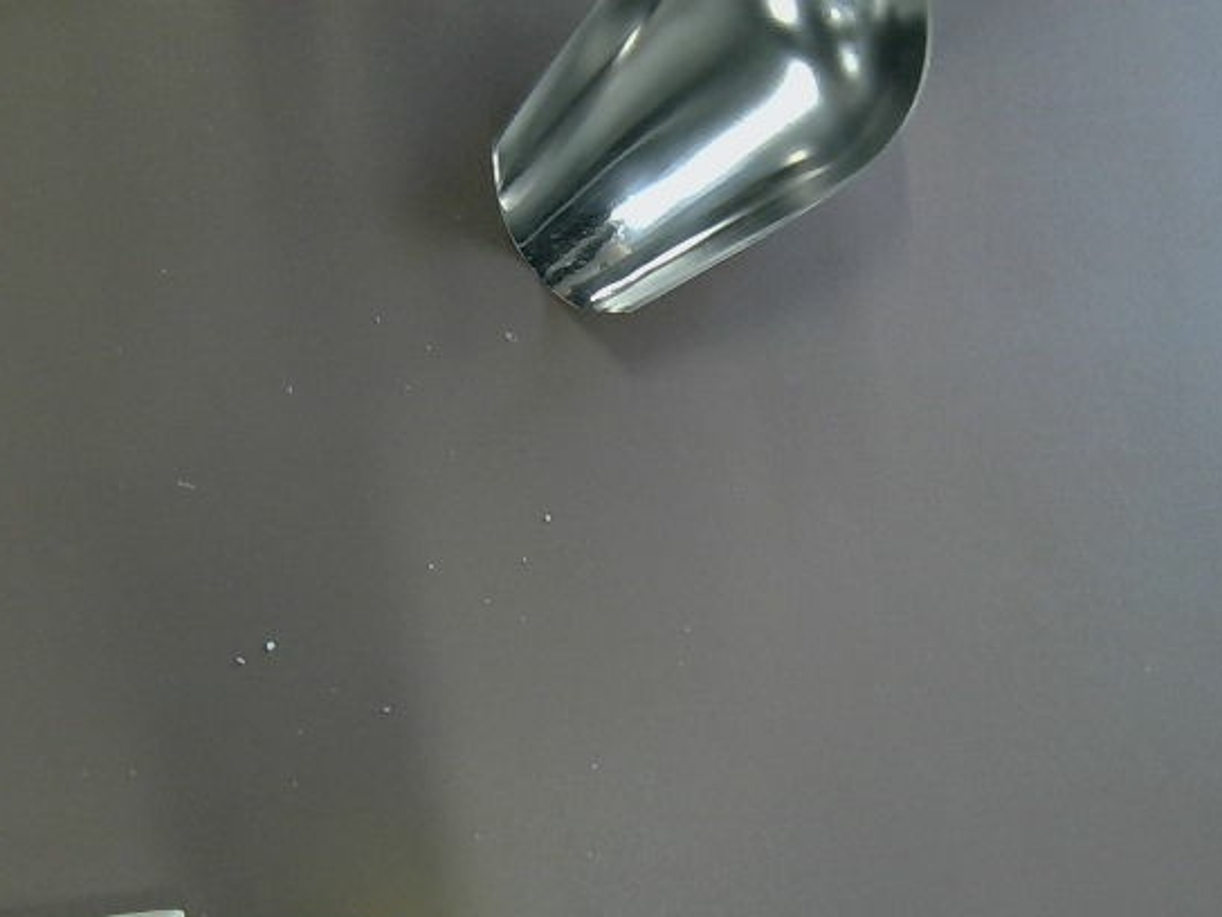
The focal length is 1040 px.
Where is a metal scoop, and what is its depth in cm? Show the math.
Position in the image: (686, 124)
Edges: (493, 156), (872, 156)
Size in the image = 872 - 493 = 379 px
Actual size ~ 12.1 cm
Depth = focal length * actual size / size in the image = 1040 * 12.1 / 379 = 33.2 cm
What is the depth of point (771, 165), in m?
0.332
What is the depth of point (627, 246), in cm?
33.9
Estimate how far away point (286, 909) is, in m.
0.355
